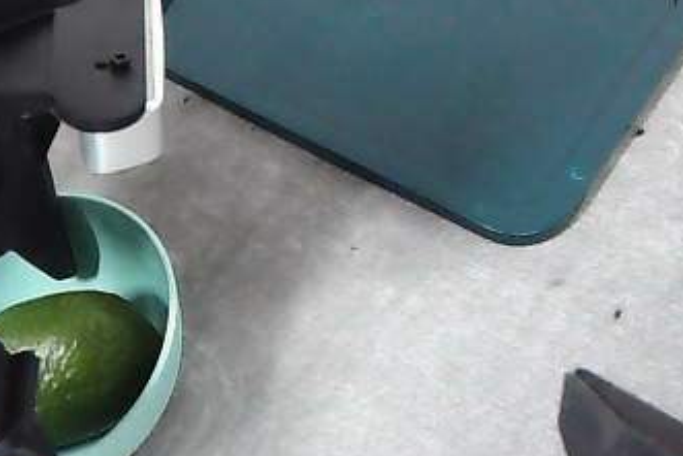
my fingertips and the bowl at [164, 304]: how far apart? Use m.
0.241 m
Okay so which is closer to the fingers, the dark teal tray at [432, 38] or the avocado?
The avocado
